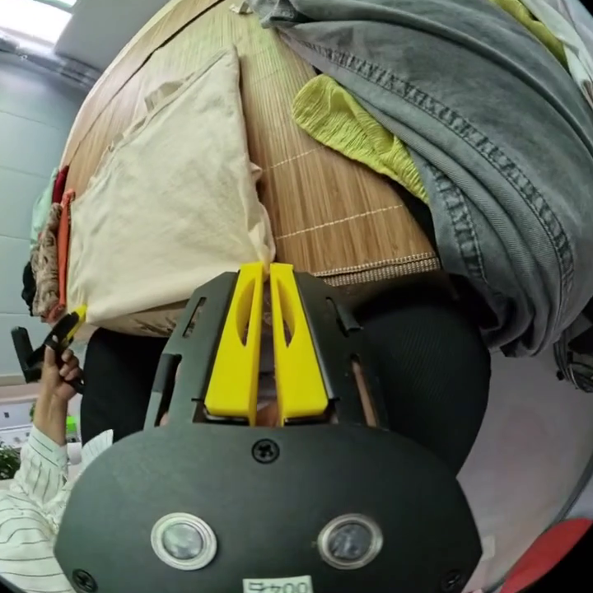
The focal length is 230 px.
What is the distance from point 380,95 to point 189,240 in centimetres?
20.5

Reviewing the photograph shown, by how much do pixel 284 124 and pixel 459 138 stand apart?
15.3 centimetres

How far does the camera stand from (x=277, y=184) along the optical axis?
178mm

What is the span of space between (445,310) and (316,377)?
0.115 m

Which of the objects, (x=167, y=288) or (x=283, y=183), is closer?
(x=283, y=183)

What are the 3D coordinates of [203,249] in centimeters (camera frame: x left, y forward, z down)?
(8.5, 19.5, -4.3)

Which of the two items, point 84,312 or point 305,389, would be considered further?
point 84,312

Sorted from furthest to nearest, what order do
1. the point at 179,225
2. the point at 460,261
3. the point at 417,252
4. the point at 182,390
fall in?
the point at 179,225 → the point at 417,252 → the point at 460,261 → the point at 182,390

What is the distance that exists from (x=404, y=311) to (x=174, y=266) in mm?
216

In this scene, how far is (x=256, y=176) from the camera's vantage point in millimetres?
179

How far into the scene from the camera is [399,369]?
137 mm

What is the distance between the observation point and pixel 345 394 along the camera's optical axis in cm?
6.6

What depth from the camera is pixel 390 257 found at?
142mm

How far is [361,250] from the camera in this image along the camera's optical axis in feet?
0.494

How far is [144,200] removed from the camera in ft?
0.813

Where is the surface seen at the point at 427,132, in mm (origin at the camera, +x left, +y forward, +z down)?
(-80, 100, -92)

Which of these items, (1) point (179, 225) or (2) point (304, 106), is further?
(1) point (179, 225)

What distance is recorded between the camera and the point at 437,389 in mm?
123

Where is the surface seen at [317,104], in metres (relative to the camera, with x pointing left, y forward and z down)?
(-0.022, 0.152, -0.161)

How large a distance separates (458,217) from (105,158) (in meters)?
0.637

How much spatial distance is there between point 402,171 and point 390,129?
0.032m

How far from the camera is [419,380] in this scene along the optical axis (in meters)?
0.129

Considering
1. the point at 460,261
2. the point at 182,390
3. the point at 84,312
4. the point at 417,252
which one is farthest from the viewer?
the point at 84,312
